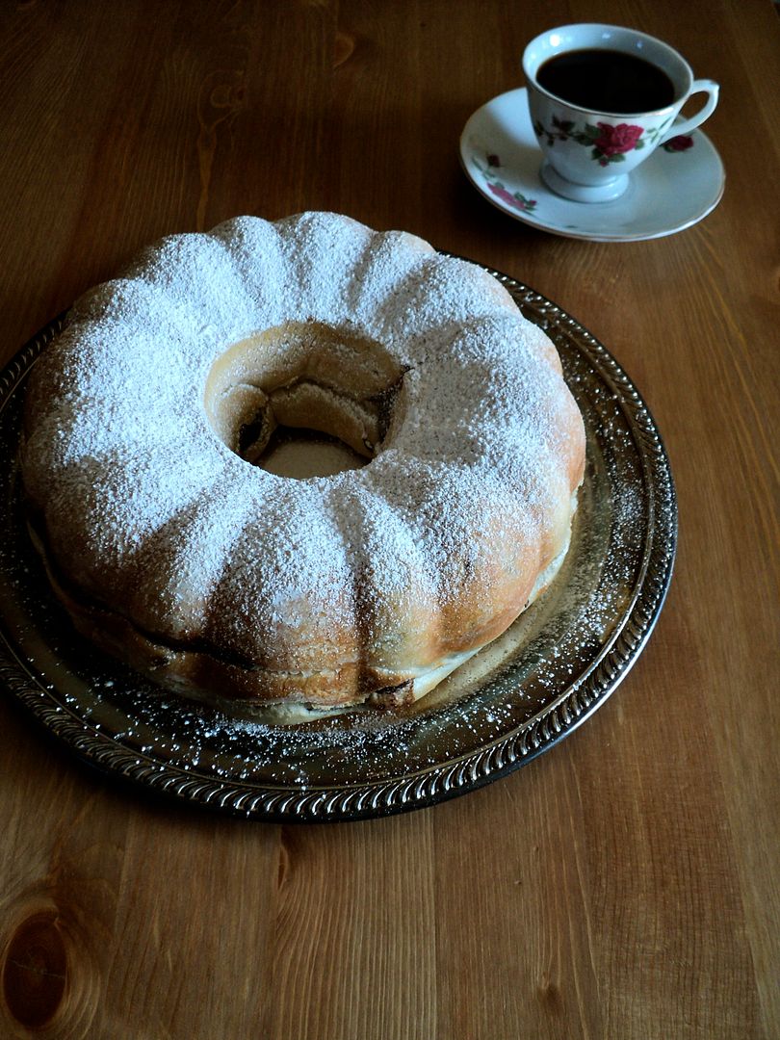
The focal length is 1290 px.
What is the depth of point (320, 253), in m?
0.620
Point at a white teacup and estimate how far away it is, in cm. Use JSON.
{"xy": [609, 114], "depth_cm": 68.1}
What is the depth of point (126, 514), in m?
0.533
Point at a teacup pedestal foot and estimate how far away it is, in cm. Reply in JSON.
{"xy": [584, 189], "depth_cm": 73.1}
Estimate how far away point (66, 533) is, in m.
0.537
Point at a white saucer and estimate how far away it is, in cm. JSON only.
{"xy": [614, 221], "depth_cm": 72.6}
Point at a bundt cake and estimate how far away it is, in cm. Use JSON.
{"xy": [274, 537], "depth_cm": 53.3}
